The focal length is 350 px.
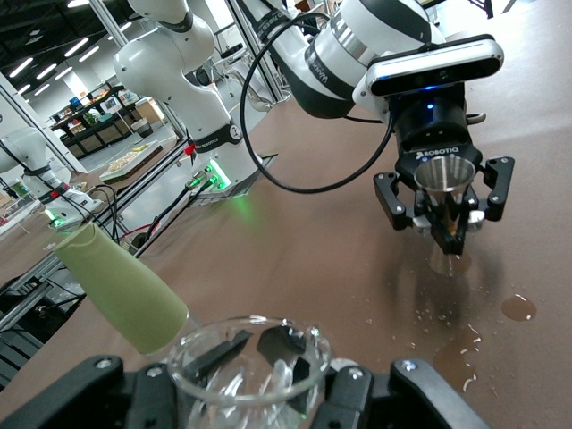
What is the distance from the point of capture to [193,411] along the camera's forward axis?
89 mm

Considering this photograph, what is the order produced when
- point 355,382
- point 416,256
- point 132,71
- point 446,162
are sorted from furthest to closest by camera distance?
point 132,71
point 416,256
point 446,162
point 355,382

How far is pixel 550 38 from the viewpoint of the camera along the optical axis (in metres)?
0.779

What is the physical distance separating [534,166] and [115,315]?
22.10 inches

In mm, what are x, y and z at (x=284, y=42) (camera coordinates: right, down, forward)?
(-5, -237, 470)

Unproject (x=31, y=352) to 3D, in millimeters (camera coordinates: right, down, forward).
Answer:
(-927, 493, 1237)

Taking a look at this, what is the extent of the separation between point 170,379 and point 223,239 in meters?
0.606

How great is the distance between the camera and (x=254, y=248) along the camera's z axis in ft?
2.055

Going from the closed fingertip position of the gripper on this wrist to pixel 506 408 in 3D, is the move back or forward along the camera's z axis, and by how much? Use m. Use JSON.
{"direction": "forward", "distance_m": 0.107}

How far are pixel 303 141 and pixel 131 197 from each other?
3.029ft

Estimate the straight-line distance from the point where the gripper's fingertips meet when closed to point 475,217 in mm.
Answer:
223

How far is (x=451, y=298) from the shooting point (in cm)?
36.8

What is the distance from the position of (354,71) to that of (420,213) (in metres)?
0.197

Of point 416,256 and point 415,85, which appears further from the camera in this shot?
point 416,256

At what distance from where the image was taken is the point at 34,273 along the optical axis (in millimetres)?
1188

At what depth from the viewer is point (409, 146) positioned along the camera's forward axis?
332 mm

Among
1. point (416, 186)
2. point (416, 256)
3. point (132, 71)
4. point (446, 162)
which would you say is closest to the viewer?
point (446, 162)

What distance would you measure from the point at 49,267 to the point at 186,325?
1.112 meters

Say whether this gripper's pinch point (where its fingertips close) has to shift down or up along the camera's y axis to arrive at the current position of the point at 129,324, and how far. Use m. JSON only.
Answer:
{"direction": "down", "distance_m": 0.057}

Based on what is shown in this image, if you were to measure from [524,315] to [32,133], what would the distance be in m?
1.685

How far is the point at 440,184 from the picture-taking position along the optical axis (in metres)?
0.295

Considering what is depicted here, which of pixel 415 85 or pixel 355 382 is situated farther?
pixel 415 85

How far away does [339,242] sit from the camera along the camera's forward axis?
533mm

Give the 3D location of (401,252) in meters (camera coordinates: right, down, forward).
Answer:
(0.149, 0.048, 0.456)

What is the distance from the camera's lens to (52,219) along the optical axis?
56.93 inches

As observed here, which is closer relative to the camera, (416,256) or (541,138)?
(416,256)

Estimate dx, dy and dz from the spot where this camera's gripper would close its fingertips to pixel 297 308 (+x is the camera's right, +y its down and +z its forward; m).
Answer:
(0.022, 0.063, 0.295)
